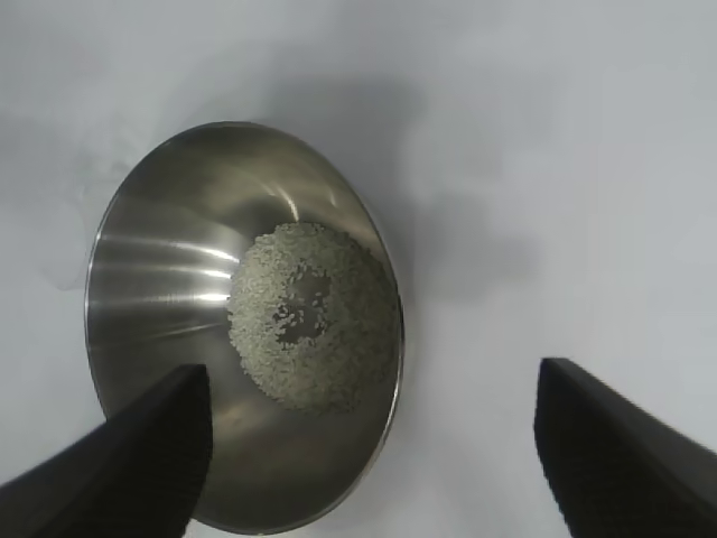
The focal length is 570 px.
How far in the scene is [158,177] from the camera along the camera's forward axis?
306mm

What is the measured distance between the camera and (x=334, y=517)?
344 mm

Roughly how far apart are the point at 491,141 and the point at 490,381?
131mm

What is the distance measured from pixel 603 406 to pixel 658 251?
0.707 ft

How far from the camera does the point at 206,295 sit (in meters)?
0.36

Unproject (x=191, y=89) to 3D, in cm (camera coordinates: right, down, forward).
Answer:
(-12.1, -11.8, 40.8)

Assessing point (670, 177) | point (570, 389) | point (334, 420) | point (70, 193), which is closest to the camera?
point (570, 389)

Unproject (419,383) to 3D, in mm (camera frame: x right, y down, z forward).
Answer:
(33, 73, 327)

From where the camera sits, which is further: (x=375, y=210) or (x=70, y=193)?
(x=70, y=193)

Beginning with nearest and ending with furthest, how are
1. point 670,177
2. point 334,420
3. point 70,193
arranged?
point 670,177
point 334,420
point 70,193

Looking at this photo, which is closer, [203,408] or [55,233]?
[203,408]

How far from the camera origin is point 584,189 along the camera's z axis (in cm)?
29.8

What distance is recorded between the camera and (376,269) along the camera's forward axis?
33.4 cm

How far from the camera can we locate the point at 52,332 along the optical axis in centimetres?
45.0

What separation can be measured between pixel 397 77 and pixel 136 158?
206mm

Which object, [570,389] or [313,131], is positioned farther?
[313,131]

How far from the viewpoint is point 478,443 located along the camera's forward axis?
31.2 cm

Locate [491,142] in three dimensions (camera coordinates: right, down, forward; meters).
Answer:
(0.071, -0.063, 0.319)

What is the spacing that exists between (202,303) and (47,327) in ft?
0.58

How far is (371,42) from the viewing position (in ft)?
1.16

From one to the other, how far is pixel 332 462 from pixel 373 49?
0.24 metres

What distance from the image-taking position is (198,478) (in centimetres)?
11.4

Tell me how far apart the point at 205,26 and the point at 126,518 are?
38.6 cm
